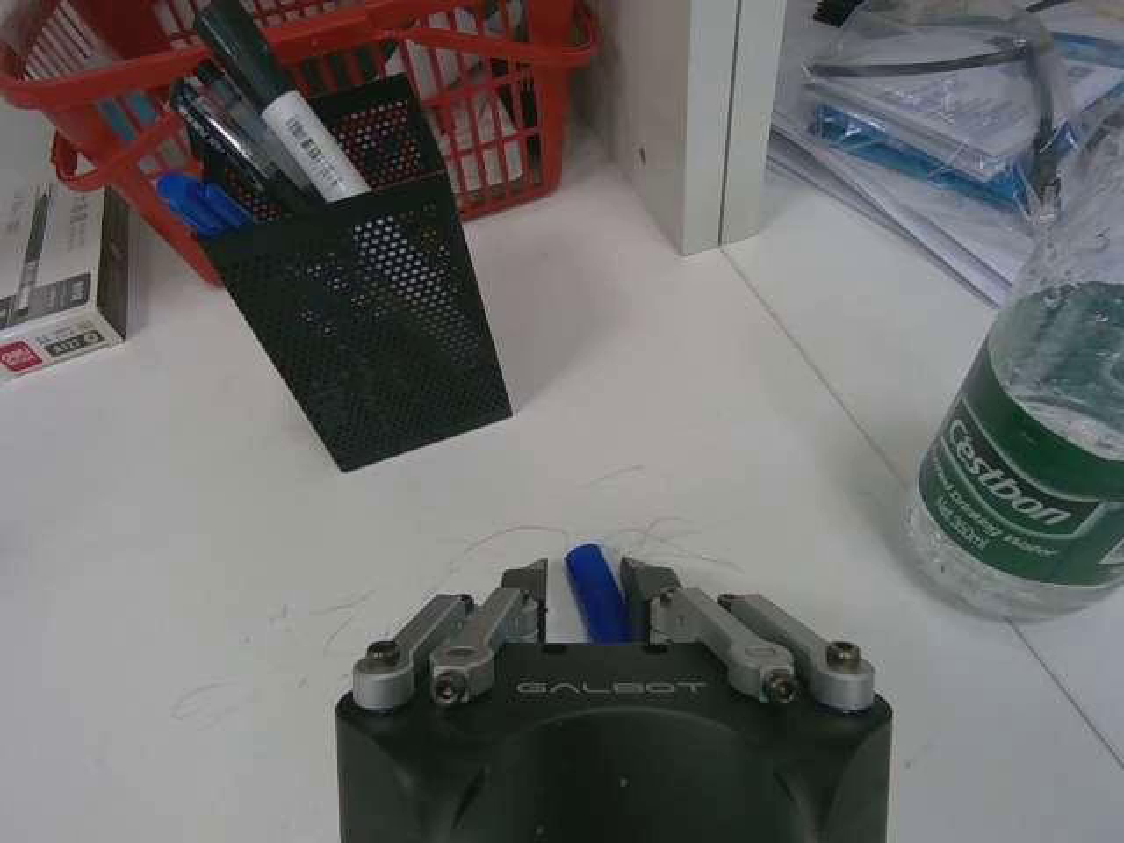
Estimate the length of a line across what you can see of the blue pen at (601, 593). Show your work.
Physical span ≈ 1.4 cm
Edge pixels: (576, 602), (619, 587)
Span in pixels = sqrt((619 - 576)^2 + (602 - 587)^2) = 46 px
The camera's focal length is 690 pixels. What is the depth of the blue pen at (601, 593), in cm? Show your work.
Distance = focal length * physical span / span in pixels = 690 * 1.4 / 46 = 21.0 cm
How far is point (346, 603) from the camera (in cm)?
23.6
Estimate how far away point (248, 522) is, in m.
0.260
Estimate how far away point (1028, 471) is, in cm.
15.8
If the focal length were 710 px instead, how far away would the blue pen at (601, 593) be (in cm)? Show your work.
Distance = focal length * physical span / span in pixels = 710 * 1.4 / 46 = 21.6 cm
